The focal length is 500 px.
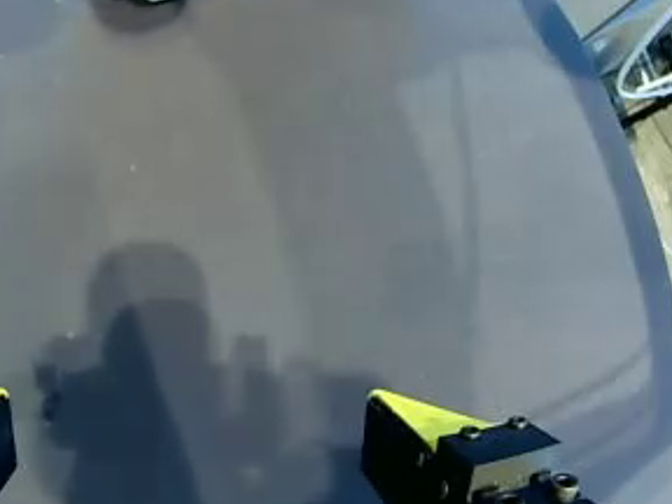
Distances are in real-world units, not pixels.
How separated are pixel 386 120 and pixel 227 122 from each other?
0.381 feet

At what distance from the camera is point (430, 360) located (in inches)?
13.10

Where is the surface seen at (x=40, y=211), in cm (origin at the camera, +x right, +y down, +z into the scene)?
(-17.6, -2.3, 25.8)

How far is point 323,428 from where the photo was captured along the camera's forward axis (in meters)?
0.300

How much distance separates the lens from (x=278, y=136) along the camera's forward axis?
31.9cm

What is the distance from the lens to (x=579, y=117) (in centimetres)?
43.0

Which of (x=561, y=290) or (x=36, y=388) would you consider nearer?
(x=36, y=388)

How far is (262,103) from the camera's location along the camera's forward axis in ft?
1.046

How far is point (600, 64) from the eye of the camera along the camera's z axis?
844mm

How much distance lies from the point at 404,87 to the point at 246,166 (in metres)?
0.143

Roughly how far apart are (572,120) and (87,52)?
42.3 centimetres

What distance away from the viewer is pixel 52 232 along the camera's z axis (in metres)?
0.259

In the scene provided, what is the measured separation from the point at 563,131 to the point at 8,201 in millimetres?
453

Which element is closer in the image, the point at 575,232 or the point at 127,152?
the point at 127,152

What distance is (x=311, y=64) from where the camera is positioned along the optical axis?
33.7cm

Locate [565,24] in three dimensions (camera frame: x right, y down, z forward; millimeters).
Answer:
(266, -229, 455)

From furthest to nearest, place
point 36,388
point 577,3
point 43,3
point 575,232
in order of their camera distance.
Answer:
point 577,3 > point 575,232 > point 43,3 > point 36,388

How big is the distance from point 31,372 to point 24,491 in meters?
0.078

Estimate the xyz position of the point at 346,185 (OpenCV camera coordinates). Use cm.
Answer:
(0.8, -4.4, 33.0)

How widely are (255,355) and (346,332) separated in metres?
0.060

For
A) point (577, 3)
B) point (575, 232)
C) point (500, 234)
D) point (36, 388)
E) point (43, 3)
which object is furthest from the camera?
point (577, 3)

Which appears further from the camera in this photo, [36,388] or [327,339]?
[327,339]

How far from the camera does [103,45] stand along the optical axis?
0.942 ft
